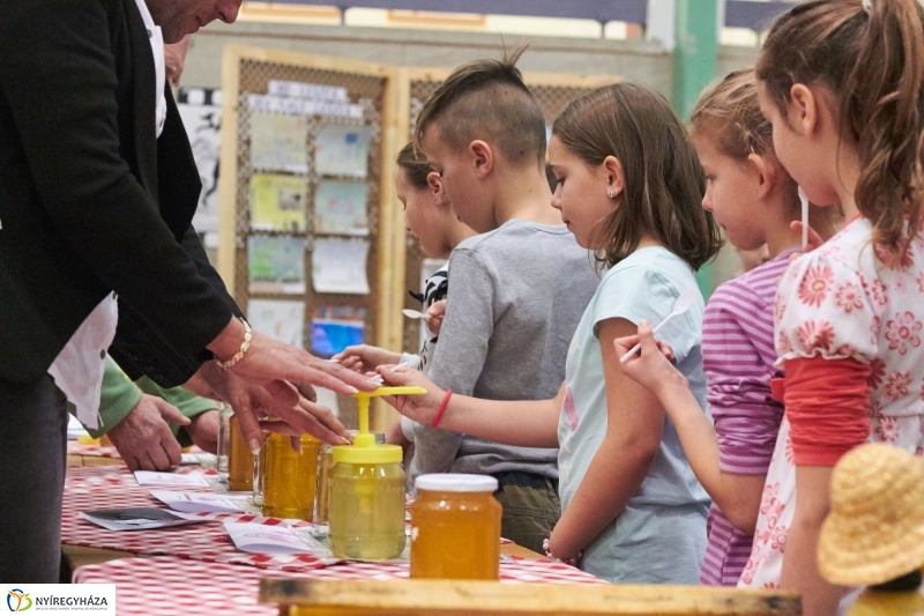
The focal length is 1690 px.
**Question:** Compute the real length of the yellow pump dispenser. A rough figure will do.
**Answer:** ~0.2 metres

**Question:** will need to grip the glass honey jar at x=455, y=528, how wide is it
A rough figure will do.
**Answer:** ~0.1 metres

**Question:** The glass honey jar at x=455, y=528 or the white plastic spoon at x=675, y=312: which one is nearer the camera?
**Answer:** the glass honey jar

**Question:** Determine whether the yellow pump dispenser is narrower than 0.1 metres.
**Answer:** yes

**Question:** As seen in the photo, which lies farther from the camera: the yellow pump dispenser or the printed card on table at x=205, y=502?
**Answer:** the printed card on table

